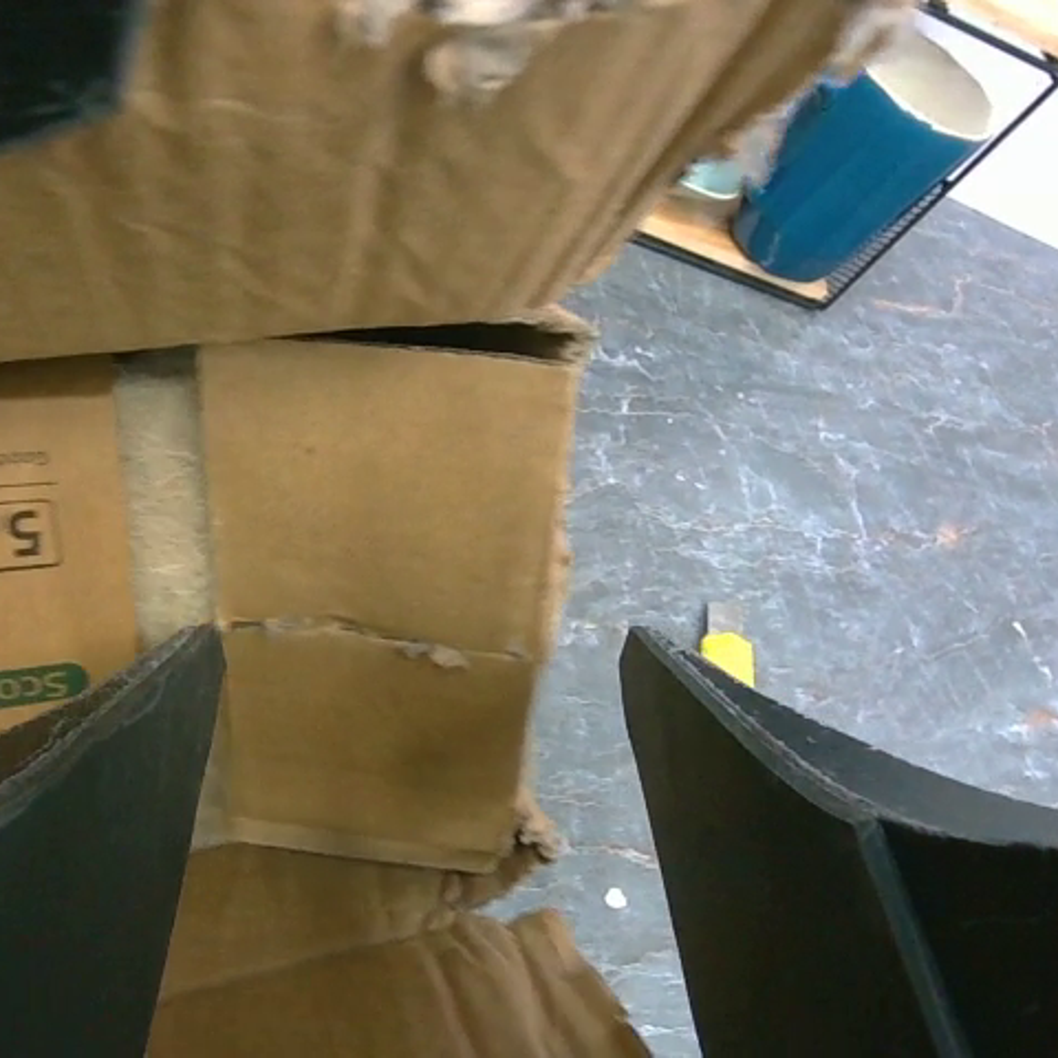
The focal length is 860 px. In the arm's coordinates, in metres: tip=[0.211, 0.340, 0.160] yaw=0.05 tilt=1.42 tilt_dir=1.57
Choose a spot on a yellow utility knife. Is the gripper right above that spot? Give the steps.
Yellow utility knife: at (726, 644)
Going straight down, the gripper lands at: (419, 651)
Error right in the image ≈ 0.180 m
Error up in the image ≈ 0.086 m
Image right, in the arm's axes = (cos(yaw), sin(yaw)) = (cos(0.05), sin(0.05)) = (0.999, 0.050)
Image up, in the arm's axes = (-sin(yaw), cos(yaw)) = (-0.050, 0.999)
Move = error right × image right + error up × image up = 0.180 × (0.999, 0.050) + 0.086 × (-0.050, 0.999) = (0.176, 0.095) m
Target = tip + move = (0.211, 0.340) + (0.176, 0.095) = (0.387, 0.435) m
Distance to move = √(0.176² + 0.095²) = 0.200 m
Lined up (within 0.02 m)? 0.200 ≥ 0.02, so no
